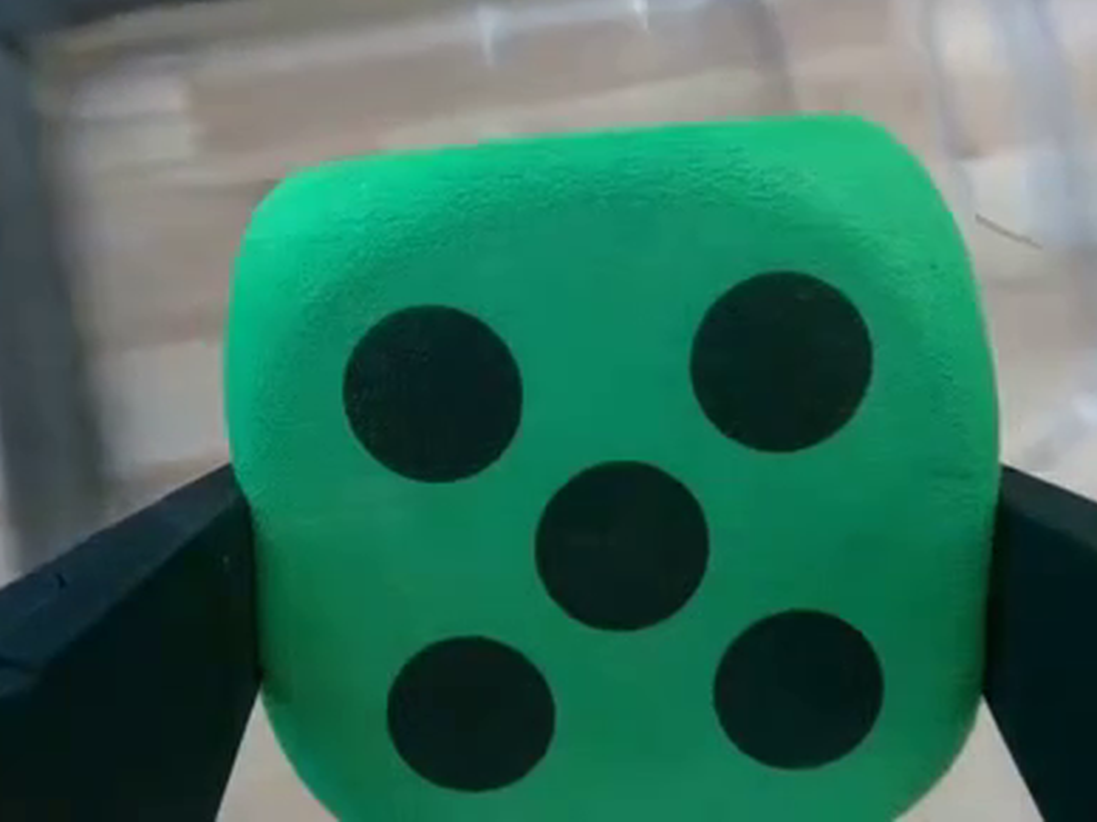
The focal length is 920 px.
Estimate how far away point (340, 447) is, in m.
0.09
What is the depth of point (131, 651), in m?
0.07
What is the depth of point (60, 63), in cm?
28.2
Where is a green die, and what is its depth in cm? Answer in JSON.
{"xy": [614, 371], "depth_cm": 8.5}
